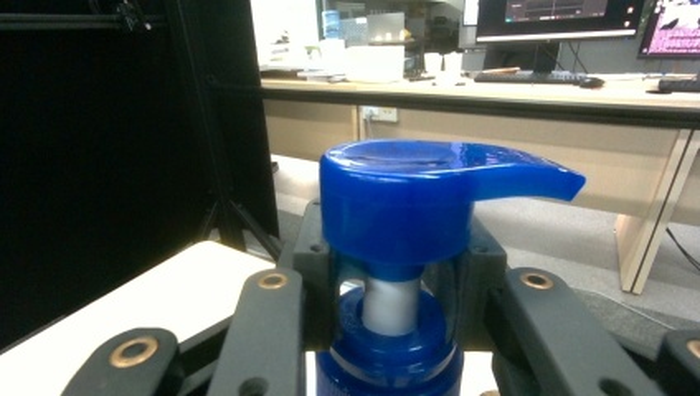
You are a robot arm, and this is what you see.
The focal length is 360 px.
Input: The surface at (406, 23) — depth, in m? A rough figure will do. Number only.
Output: 4.0
Input: Distance, the surface at (406, 23) to the surface at (159, 27), in m? A rough figure will do. Number only.
Output: 3.3
Input: For this image, determine the depth of the surface at (362, 23). In m, please. A rough figure will do. Number only.
Output: 3.7
Input: Measure how far the surface at (415, 96) and the surface at (362, 23) are from each other. In m, please. A rough figure will do. Number only.
Output: 3.1
Input: Which would the camera see as farther away: the surface at (472, 73) or the surface at (159, 27)?
Output: surface at (472, 73)
Input: How far does the surface at (570, 278) lie from the point of view of this shot, in m? A rough figure will do. Number only.
Output: 1.4
Input: How far is the surface at (570, 278) away from the surface at (185, 84), in m? A rough figure will do. Number only.
Output: 1.7
